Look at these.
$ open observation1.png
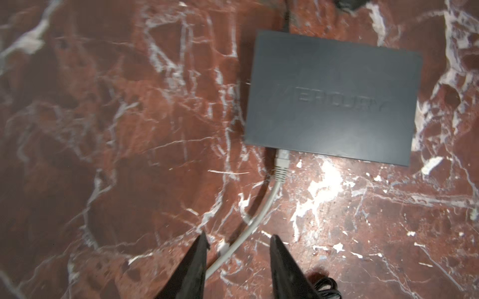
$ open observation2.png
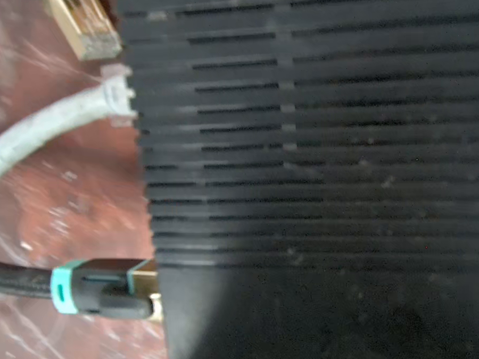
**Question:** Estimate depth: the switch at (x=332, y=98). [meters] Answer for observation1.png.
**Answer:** About 0.159 meters

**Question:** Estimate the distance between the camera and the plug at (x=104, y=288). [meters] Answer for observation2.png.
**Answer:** About 0.109 meters

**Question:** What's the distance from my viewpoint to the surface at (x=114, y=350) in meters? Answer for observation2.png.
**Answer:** About 0.152 meters

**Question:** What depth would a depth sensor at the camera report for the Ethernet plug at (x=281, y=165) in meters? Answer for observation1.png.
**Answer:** About 0.166 meters

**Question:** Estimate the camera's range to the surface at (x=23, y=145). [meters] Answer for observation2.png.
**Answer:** About 0.116 meters

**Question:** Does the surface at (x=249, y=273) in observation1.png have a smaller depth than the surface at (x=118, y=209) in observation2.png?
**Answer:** No

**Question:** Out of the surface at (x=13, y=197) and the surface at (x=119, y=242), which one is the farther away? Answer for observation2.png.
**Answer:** The surface at (x=13, y=197)

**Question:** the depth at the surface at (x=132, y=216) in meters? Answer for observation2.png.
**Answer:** About 0.132 meters

